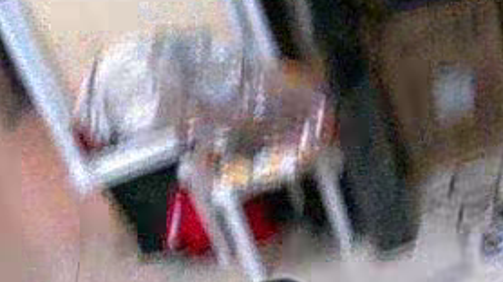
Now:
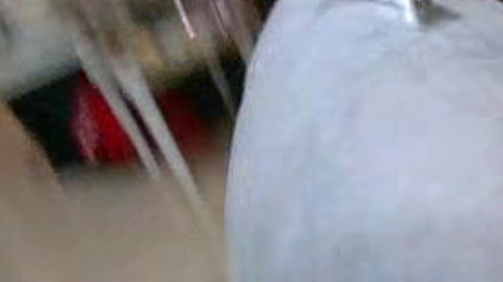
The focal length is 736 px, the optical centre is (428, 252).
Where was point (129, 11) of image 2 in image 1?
[231, 142]
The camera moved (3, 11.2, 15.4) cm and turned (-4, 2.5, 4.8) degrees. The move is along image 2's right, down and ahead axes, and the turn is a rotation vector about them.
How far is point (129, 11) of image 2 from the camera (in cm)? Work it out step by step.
Match in image 1: (231, 142)
Lens distortion: small
Without the rotation = (231, 142) rotated by (4, -2.5, -4.8) degrees = (183, 106)
Parallax in y = 106 - 11 = 95 px
Pixels from centre = 106 - 252 = -146 px
Depth = (focal length × move down - pixels from centre × move ahead) / parallax = (736 × 11.2 - (-146) × 15.4) / 95 = (8243.2 - (-2248.4)) / 95 = 10491.6 / 95 = 110.4 cm
